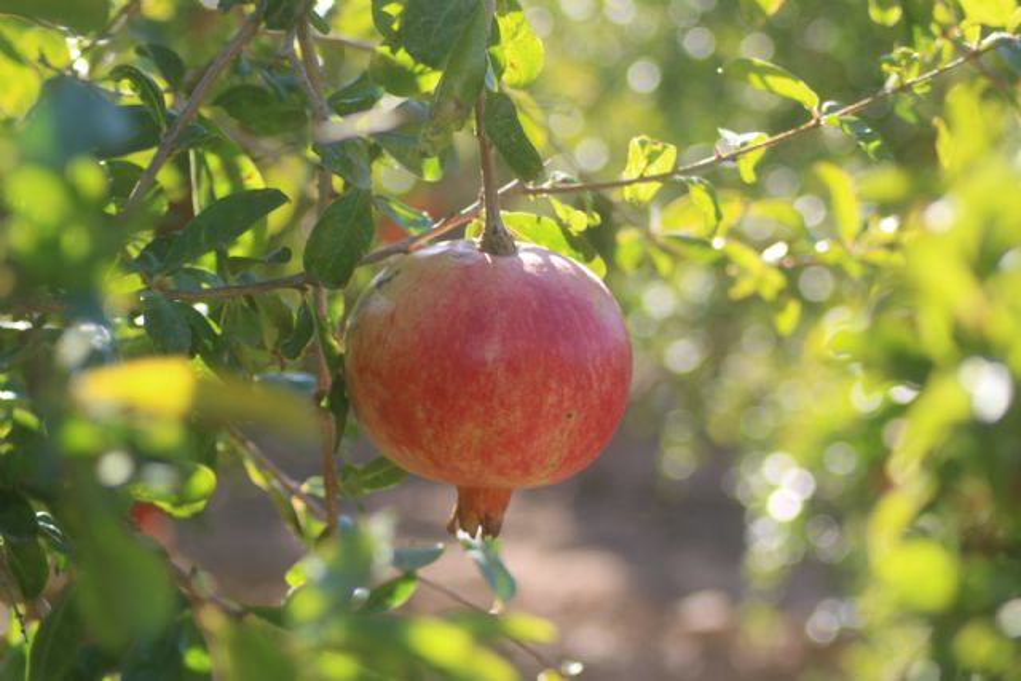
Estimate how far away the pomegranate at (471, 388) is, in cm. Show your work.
Edges: (471, 242), (471, 533)
Real size: about 8.4 cm
Size in the image = 533 - 242 = 291 px
Focal length: about 4870 px
Depth = focal length * real size / size in the image = 4870 * 8.4 / 291 = 140.6 cm
